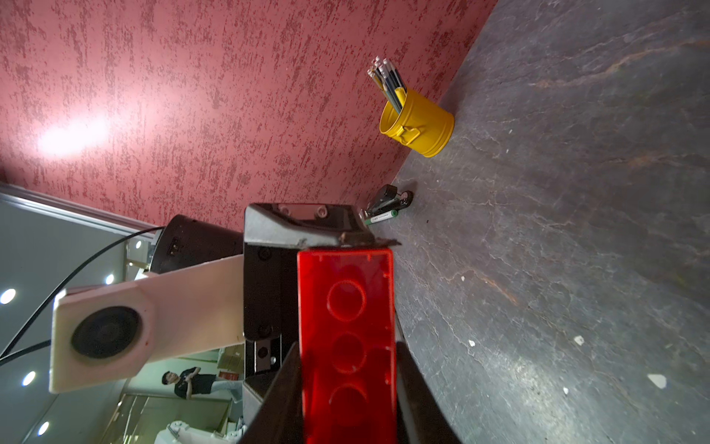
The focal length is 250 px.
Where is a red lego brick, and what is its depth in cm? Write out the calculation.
Pixel: (346, 279)
Edge pixels: (300, 348), (394, 345)
Size in the image = √((394 - 300)² + (348 - 345)²) = 94 px
Physical size ≈ 3.0 cm
Distance = focal length · physical size / size in the image = 250 · 3.0 / 94 = 8.0 cm
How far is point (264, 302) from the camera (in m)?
0.14
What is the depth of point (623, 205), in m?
0.23
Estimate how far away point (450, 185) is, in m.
0.44
